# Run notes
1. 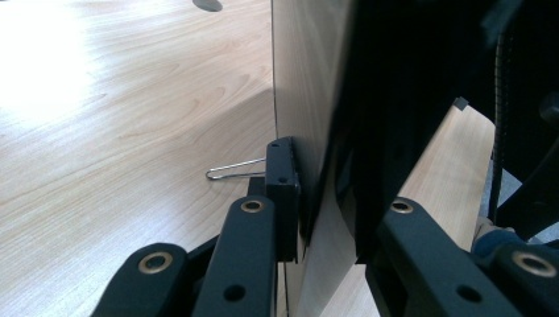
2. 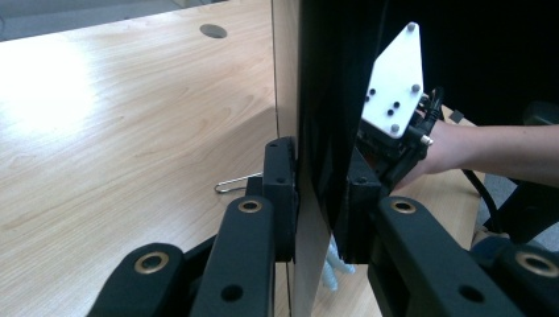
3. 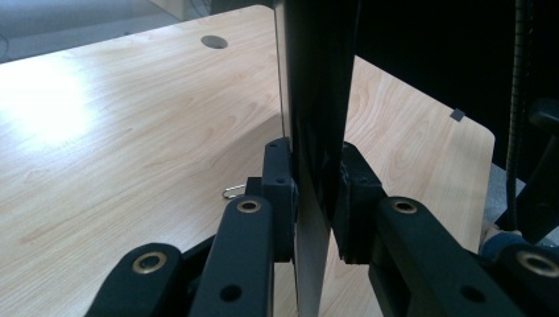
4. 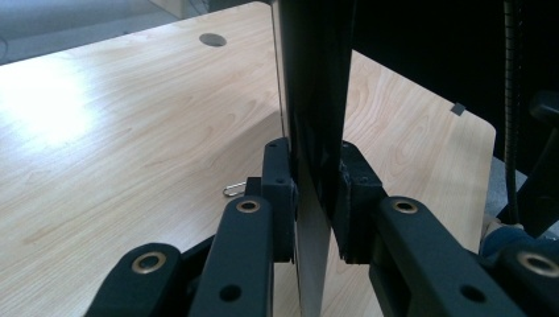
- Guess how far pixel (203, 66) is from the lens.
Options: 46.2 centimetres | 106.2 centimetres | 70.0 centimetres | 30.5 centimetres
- 46.2 centimetres
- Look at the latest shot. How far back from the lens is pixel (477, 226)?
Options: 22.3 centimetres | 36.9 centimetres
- 36.9 centimetres
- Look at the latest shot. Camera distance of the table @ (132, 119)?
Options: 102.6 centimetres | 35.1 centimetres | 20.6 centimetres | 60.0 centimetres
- 35.1 centimetres
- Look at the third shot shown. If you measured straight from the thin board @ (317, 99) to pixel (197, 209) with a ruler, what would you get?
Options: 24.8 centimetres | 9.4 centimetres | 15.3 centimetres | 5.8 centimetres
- 24.8 centimetres
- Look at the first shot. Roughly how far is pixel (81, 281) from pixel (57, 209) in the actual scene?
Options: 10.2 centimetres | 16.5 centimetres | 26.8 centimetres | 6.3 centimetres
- 6.3 centimetres
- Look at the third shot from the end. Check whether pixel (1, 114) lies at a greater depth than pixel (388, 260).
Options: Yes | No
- Yes
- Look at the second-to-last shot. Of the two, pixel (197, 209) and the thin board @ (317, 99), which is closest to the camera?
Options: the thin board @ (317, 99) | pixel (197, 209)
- the thin board @ (317, 99)
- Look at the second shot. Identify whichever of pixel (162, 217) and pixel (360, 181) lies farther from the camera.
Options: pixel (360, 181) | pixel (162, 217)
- pixel (162, 217)
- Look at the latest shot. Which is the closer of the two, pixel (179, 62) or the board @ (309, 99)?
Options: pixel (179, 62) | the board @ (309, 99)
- the board @ (309, 99)
